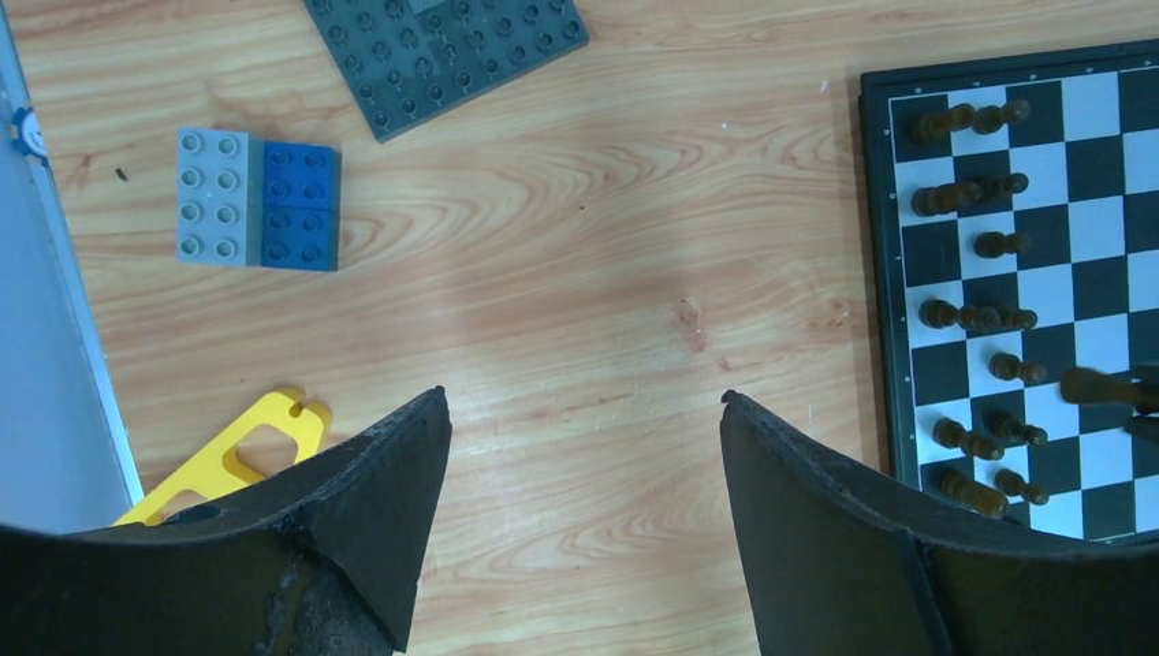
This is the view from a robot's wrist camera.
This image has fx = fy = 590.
> Next: overall length of the grey-blue block @ (219,153). Use centimeters. No need to be exact. Say it as you would aloud.
Six centimetres
> What is the direct line distance between the dark grey studded baseplate @ (424,53) and the grey-blue block @ (219,153)? Use centimeters. No need to be exact. Say it as you would aloud.
Eleven centimetres
> Can you estimate how far the black-and-white checked board @ (1084,144) is from the dark brown pawn @ (968,491)? Use centimeters. No need to be exact. Say it as you would aloud.
Twenty-one centimetres
